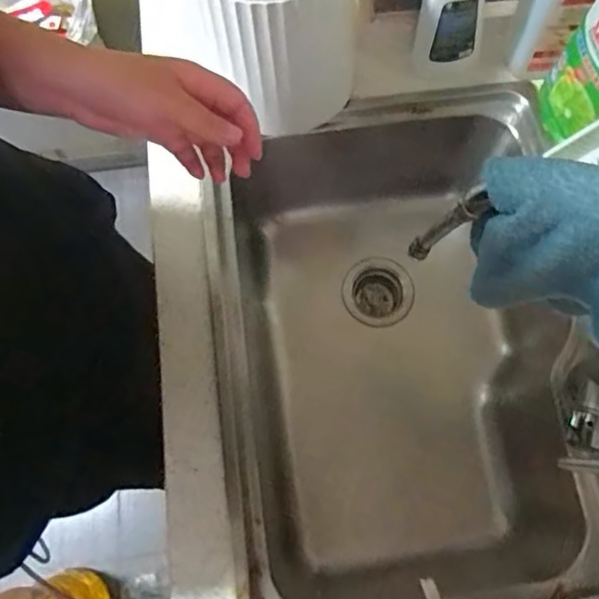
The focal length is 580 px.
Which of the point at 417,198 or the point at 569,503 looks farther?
the point at 417,198

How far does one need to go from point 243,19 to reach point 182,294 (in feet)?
0.976

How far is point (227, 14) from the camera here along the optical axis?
54.4 cm

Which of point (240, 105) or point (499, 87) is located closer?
point (240, 105)

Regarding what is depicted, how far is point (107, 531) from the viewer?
1.256 m

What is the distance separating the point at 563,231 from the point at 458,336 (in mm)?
619

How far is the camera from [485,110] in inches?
28.31

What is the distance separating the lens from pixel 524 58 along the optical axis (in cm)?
68.2

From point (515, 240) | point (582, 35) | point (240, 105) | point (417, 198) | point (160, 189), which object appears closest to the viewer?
point (515, 240)

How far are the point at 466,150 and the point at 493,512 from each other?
1.583 feet

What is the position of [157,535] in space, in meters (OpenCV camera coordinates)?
(-0.285, 0.478, 1.245)

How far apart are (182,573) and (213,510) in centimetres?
6.3

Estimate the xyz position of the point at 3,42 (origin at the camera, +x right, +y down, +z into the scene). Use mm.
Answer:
(-183, -161, 371)

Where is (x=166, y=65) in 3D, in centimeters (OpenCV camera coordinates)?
(-9.0, -16.1, 40.0)

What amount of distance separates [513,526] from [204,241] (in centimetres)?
51.6

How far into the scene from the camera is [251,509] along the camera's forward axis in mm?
594

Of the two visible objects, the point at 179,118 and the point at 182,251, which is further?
the point at 182,251

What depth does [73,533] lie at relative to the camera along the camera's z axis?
1255 mm

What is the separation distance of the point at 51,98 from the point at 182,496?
0.396 m

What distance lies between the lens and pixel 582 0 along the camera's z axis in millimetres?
593

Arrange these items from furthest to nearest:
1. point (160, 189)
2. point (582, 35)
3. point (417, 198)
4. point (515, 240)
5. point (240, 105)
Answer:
point (417, 198), point (160, 189), point (582, 35), point (240, 105), point (515, 240)

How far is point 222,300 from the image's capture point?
0.675m

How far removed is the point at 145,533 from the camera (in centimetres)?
125.5
